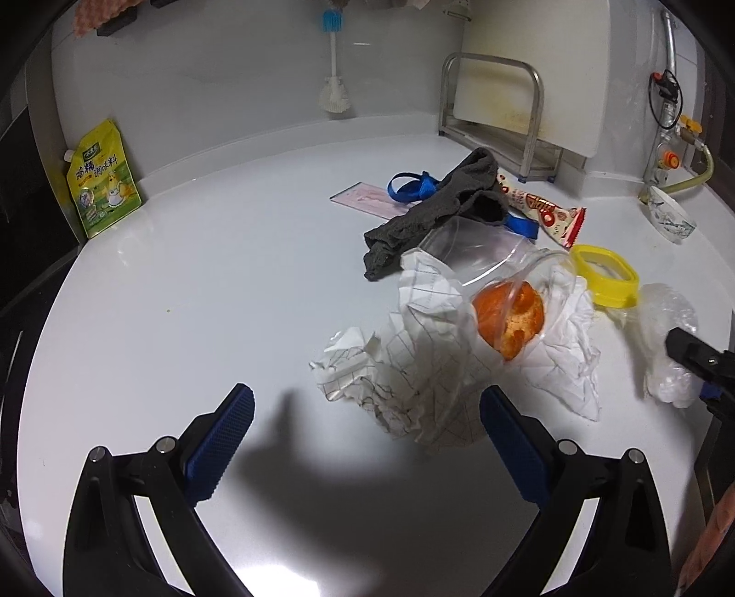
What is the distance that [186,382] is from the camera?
0.141 metres

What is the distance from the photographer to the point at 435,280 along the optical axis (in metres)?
0.098

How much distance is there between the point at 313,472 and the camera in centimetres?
11.3

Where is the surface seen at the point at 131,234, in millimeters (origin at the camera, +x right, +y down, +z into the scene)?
(-313, -97, 267)

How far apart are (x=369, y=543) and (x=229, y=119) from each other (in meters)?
0.496

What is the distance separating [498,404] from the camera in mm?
91

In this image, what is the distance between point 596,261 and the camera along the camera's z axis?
0.185m

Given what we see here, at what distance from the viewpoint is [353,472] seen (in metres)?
0.113

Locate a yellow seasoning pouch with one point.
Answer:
(104,179)

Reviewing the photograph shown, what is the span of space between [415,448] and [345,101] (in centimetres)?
45.3

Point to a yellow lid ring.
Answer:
[607, 276]

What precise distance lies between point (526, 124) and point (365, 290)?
0.311 meters

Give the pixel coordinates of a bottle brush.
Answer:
[333,60]

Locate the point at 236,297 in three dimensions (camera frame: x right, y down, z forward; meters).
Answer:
(-0.093, -0.007, 0.185)

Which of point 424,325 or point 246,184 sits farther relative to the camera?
point 246,184

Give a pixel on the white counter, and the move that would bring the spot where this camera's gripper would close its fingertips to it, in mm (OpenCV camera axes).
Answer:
(207, 276), offset (-129, -60, 70)

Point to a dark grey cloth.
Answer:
(437, 216)

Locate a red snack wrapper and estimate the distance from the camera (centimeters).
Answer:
(547, 211), 21.6 centimeters

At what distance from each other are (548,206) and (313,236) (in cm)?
21.8

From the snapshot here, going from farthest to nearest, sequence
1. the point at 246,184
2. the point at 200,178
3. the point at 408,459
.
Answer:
the point at 200,178, the point at 246,184, the point at 408,459

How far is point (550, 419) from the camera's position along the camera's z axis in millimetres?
121

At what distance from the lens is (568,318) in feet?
0.441

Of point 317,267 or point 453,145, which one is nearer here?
point 317,267
